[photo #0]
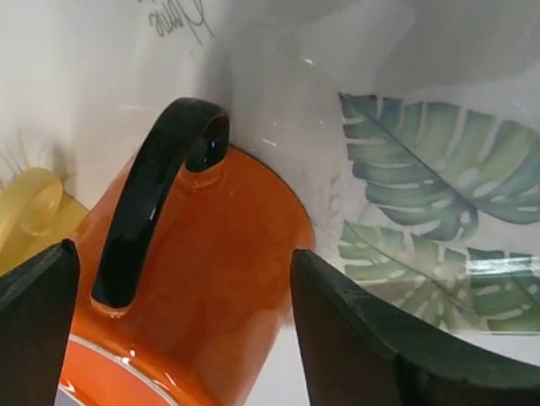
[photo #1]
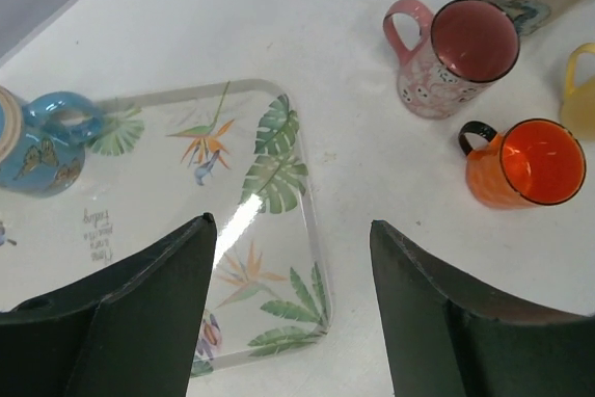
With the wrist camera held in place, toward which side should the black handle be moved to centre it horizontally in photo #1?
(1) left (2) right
(1) left
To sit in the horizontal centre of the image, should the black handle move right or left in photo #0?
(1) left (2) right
(2) right
